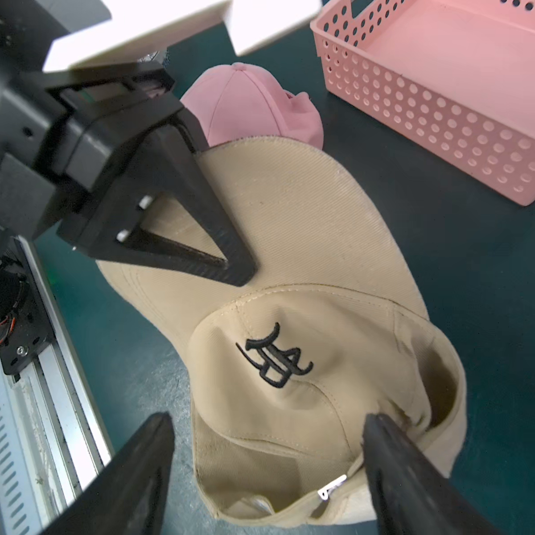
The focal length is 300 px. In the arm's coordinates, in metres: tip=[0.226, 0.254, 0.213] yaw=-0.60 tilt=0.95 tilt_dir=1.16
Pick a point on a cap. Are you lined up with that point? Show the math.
Cap: at (310, 232)
Spot straight below the gripper: (305, 427)
Error right in the image: about 0.018 m
Error up in the image: about 0.082 m
Image right, in the arm's axes = (cos(yaw), sin(yaw)) = (cos(-0.60), sin(-0.60)) = (0.825, -0.565)
Image up, in the arm's axes = (-sin(yaw), cos(yaw)) = (0.565, 0.825)
Move = error right * image right + error up * image up = 0.018 * (0.825, -0.565) + 0.082 * (0.565, 0.825) = (0.061, 0.057) m
Goal = tip + move = (0.226, 0.254) + (0.061, 0.057) = (0.287, 0.311) m
Length of the move = sqrt(0.061^2 + 0.057^2) = 0.083 m
Lined up (within 0.02 m)? 0.083 >= 0.02, so no
